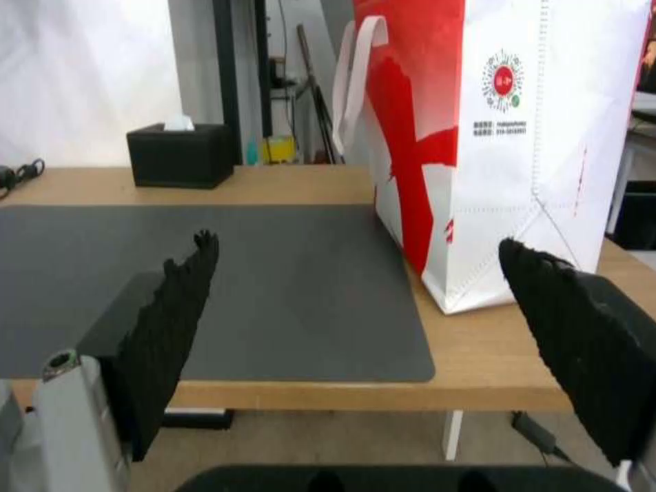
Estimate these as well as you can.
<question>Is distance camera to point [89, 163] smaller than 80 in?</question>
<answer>yep</answer>
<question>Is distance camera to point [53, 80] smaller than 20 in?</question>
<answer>nope</answer>
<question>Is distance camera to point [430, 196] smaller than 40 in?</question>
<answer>yep</answer>
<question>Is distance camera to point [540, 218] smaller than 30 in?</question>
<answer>yep</answer>
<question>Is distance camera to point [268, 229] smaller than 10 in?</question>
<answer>nope</answer>
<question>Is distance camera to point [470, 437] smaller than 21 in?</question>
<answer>nope</answer>
